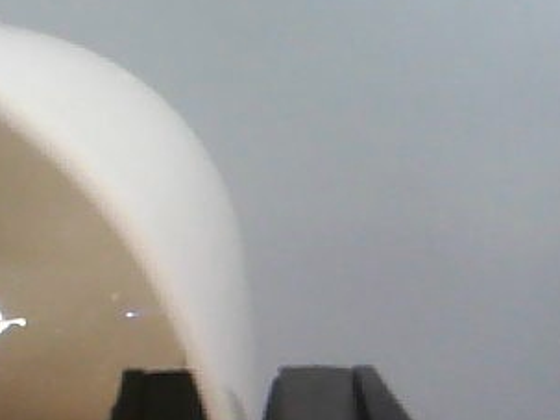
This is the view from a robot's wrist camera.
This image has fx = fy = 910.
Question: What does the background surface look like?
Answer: It is a plain, smooth, blue-grey surface.

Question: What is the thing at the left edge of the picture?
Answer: A white, round-rimmed container, partly in view.

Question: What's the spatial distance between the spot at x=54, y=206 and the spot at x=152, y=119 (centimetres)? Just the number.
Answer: 18

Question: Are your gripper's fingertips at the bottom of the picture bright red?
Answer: No, they're dark grey or black.

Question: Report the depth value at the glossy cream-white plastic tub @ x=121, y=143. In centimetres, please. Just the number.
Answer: 17

